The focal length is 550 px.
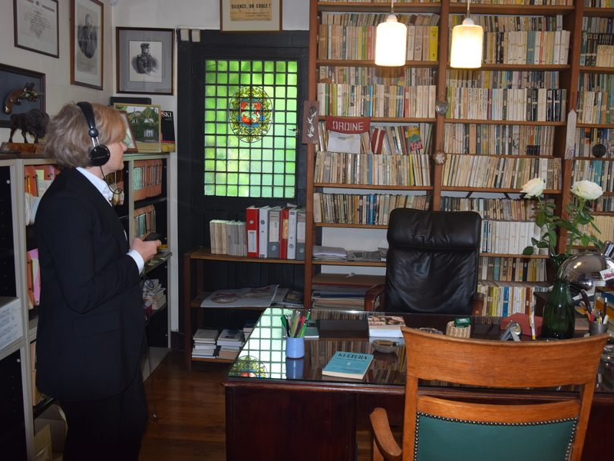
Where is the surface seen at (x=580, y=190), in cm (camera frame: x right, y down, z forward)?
(97, -14, 192)

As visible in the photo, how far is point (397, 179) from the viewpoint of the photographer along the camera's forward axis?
360cm

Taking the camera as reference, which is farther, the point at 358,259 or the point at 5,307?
the point at 358,259

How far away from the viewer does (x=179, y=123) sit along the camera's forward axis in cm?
386

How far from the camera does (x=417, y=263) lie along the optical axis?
2953 millimetres

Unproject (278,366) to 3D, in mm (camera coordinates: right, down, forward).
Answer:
(-89, 433, 1749)

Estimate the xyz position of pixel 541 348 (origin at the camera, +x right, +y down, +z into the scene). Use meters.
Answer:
(0.51, 0.26, 1.19)

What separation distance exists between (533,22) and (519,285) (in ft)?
5.62

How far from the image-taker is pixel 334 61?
350cm

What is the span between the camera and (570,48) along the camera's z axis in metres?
3.43

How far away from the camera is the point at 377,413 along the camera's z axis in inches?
62.8

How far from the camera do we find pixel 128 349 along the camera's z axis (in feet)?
5.94

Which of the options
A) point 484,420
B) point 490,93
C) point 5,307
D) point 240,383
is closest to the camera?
point 484,420

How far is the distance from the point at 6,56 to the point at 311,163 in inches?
69.3

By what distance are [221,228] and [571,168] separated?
90.6 inches

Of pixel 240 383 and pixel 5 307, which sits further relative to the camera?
pixel 5 307

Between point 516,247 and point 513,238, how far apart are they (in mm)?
64

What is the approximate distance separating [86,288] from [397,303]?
5.75ft

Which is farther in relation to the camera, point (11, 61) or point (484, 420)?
point (11, 61)

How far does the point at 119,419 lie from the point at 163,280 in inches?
80.4

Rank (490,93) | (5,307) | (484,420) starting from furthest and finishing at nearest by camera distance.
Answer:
(490,93) → (5,307) → (484,420)

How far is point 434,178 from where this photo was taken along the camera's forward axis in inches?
138

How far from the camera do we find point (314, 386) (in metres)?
1.65
